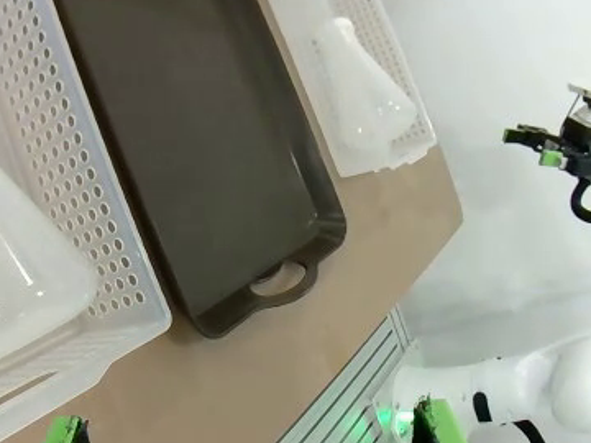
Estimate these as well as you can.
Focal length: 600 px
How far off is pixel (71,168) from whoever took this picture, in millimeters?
Roughly 358 mm.
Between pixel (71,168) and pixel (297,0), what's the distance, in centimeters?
They're about 43.6 cm apart.
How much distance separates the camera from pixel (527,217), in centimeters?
The depth is 156.3 cm.
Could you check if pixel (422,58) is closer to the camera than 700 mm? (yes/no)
no
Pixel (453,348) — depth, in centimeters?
Maybe 179.8 cm.
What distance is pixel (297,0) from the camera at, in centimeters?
Depth: 69.5 cm.
